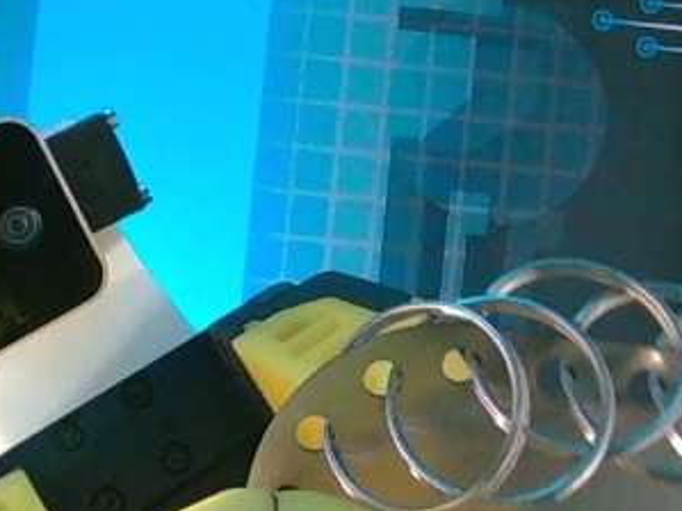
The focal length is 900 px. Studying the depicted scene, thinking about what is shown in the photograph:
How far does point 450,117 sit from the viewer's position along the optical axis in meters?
0.75

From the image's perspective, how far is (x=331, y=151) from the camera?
0.74m

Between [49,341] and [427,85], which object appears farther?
[427,85]

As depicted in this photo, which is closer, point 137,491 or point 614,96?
point 137,491

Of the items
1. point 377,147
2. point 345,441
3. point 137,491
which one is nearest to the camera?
point 345,441

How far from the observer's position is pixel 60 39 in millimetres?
707

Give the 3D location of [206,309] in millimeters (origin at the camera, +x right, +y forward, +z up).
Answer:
(-111, 730, -43)

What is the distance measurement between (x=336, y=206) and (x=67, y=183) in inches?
21.96

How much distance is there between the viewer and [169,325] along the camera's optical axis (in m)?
0.20

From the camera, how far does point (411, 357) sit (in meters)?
0.13

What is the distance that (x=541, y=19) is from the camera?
29.52 inches

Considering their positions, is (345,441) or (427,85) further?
(427,85)

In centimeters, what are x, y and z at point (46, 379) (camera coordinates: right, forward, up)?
(-6.2, 18.5, -2.6)

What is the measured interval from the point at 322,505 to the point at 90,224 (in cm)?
11.5

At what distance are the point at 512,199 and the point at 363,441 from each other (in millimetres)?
648

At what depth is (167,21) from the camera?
0.72m

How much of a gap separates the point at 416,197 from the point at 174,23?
245 mm

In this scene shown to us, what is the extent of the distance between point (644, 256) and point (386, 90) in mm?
256

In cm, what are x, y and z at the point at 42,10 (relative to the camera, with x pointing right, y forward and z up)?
(-24.5, 70.4, 20.1)

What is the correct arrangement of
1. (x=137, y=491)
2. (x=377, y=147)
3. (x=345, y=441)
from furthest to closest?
(x=377, y=147) > (x=137, y=491) > (x=345, y=441)

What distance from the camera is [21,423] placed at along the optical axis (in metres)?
0.18

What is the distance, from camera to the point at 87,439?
176mm

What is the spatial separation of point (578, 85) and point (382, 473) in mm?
683
